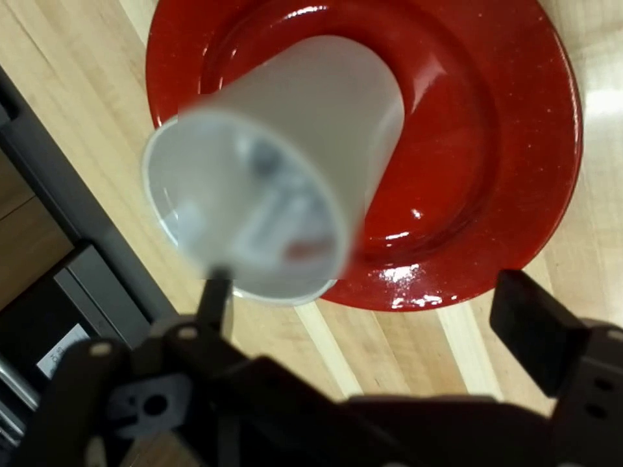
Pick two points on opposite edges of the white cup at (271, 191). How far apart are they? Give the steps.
Real size ≈ 13.8 cm
Edge pixels: (178, 248), (403, 112)
Size in the image = √((403 − 178)² + (248 − 112)²) = 263 px
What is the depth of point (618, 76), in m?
0.215
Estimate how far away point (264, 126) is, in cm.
17.3
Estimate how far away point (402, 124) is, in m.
0.264
